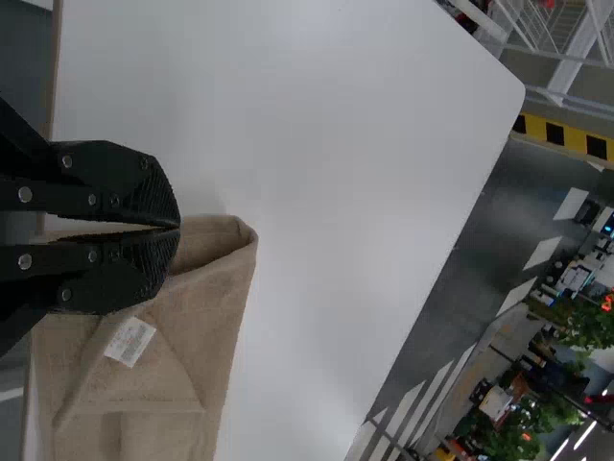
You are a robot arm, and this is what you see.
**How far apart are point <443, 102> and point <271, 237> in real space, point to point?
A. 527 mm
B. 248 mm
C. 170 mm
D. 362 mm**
B

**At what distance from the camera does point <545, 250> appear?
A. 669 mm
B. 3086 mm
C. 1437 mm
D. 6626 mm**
D

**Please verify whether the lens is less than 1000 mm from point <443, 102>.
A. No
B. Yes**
B

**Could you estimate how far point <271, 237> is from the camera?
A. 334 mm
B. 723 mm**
A

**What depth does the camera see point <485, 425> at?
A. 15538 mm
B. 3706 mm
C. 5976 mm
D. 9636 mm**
D

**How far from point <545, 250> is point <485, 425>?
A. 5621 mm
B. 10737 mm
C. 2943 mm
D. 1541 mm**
A

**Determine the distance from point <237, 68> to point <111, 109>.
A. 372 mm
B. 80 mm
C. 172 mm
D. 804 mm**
B

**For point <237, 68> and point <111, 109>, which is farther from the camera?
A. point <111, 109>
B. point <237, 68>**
B

